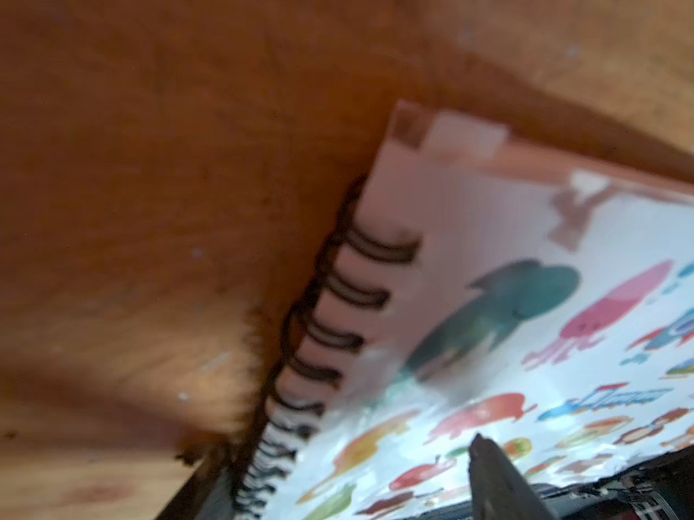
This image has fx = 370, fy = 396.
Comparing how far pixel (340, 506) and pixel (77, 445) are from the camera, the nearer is pixel (77, 445).
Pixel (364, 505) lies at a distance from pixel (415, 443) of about 5.2 centimetres.
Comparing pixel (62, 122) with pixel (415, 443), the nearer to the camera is pixel (62, 122).
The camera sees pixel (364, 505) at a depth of 14.4 centimetres.
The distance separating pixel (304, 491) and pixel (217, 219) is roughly 9.1 centimetres.
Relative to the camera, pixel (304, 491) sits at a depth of 10.7 centimetres.
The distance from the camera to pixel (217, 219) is 4.5 centimetres.
